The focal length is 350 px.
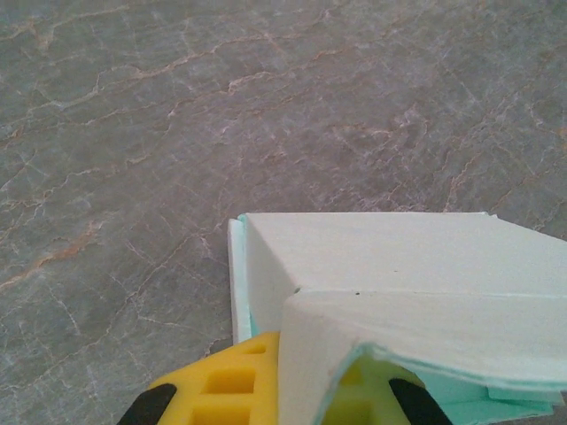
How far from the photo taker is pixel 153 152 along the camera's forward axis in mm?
229

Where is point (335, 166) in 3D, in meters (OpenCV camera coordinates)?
(0.040, -0.033, 0.248)

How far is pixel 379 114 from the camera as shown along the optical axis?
0.28 metres

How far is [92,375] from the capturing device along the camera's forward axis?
173mm

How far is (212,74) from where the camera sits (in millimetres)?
264

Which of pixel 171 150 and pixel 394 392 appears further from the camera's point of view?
pixel 171 150

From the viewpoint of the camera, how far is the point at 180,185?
222 mm

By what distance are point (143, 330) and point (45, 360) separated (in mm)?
47

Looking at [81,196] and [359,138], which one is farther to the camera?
[359,138]

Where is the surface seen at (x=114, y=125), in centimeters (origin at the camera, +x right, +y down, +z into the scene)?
(-11.0, -5.9, 23.3)

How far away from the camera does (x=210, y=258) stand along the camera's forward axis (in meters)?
0.21

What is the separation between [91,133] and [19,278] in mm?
98

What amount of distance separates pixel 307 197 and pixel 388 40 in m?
0.18

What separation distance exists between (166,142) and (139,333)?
0.399ft

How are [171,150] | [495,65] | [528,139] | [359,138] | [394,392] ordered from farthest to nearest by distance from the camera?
[495,65] → [528,139] → [359,138] → [171,150] → [394,392]

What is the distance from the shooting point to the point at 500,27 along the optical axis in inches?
13.77

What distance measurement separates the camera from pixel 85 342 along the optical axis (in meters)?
0.18

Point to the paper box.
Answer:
[381,257]
